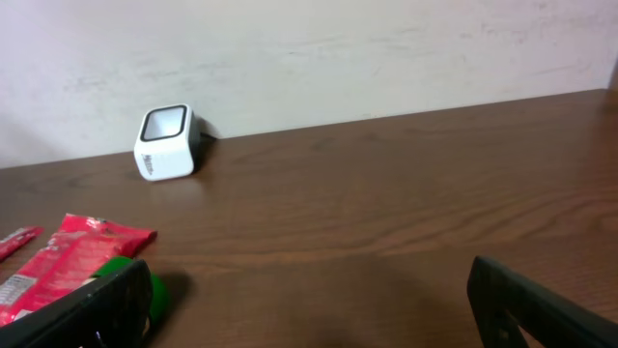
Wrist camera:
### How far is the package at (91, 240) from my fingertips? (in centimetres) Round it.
34

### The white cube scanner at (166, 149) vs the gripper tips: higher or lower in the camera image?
higher

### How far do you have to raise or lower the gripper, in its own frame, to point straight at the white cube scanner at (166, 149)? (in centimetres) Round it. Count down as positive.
10

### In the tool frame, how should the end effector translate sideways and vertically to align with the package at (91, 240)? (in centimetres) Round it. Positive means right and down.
(-24, 14)

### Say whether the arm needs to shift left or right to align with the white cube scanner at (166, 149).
left

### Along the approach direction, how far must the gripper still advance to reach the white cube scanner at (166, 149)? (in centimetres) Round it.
38

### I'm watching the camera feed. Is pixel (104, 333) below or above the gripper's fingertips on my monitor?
below

